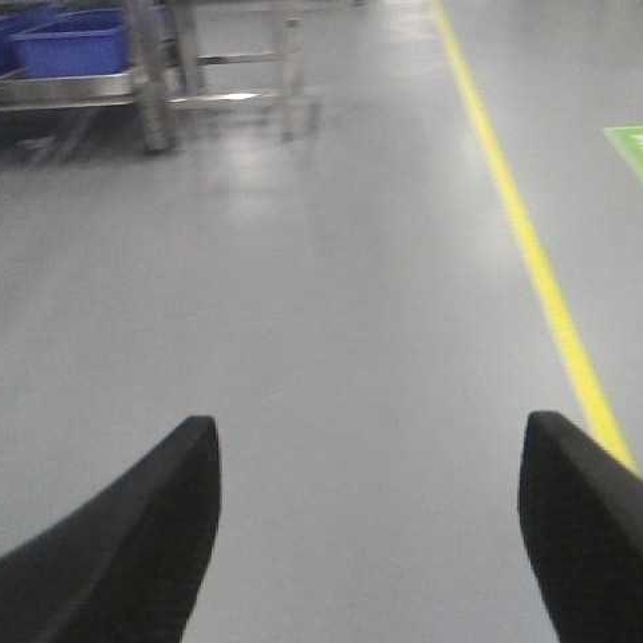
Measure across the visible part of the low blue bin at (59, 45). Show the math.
True size ≈ 37.1 cm
Endpoints: (16, 50), (124, 39)
Size in pixels = √((124 − 16)² + (50 − 39)²) = 109 px
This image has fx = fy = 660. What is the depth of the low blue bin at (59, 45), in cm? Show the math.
Depth = focal length × true size ÷ size in pixels = 660 × 37.1 ÷ 109 = 224.6 cm
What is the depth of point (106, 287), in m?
1.946
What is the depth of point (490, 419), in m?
1.455
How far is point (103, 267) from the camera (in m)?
2.038
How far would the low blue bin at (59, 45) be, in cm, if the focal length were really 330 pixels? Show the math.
Depth = focal length × true size ÷ size in pixels = 330 × 37.1 ÷ 109 = 112.3 cm
